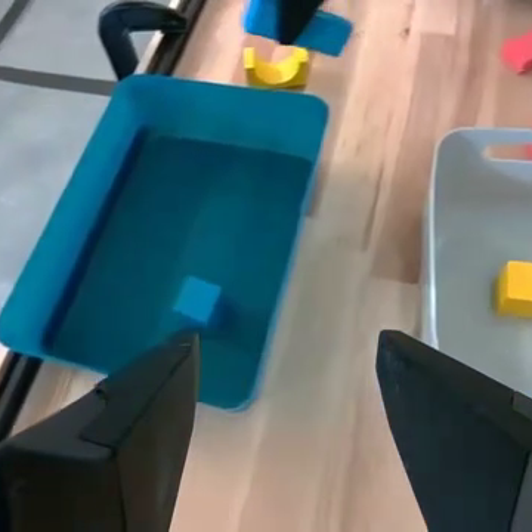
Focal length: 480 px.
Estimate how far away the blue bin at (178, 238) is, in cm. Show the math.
True span ≈ 18.9 cm
Edges: (61, 195), (292, 259)
Span in pixels = √((292 − 61)² + (259 − 195)²) = 240 px
Distance from the camera = focal length × true span ÷ span in pixels = 480 × 18.9 ÷ 240 = 37.8 cm
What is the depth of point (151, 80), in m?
0.41
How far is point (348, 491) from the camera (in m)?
0.32
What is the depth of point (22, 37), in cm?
187.2
